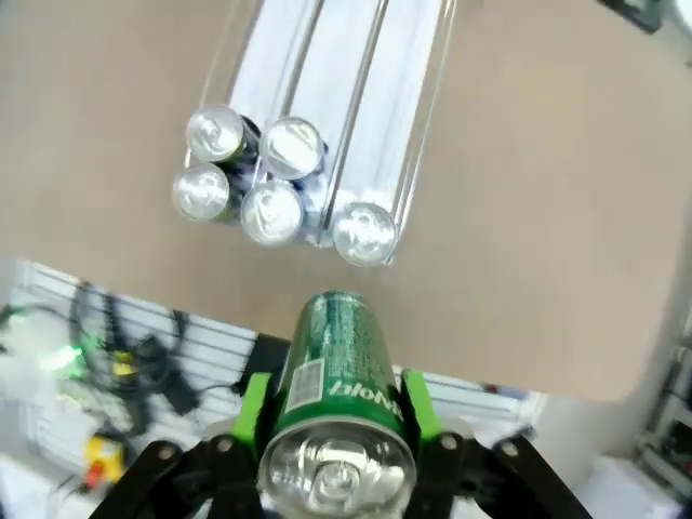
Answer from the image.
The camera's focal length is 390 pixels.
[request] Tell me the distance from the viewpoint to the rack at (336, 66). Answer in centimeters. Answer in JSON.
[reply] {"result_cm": 41.7}
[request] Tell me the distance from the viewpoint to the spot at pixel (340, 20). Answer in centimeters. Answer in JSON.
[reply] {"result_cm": 40.6}
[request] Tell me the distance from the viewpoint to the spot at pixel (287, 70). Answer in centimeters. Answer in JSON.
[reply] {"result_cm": 41.6}
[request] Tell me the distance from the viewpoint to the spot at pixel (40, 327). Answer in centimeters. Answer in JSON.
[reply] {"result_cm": 54.7}
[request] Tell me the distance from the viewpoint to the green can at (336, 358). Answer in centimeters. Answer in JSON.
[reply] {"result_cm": 15.1}
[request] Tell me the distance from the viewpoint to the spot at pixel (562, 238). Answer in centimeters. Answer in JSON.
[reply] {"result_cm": 46.2}
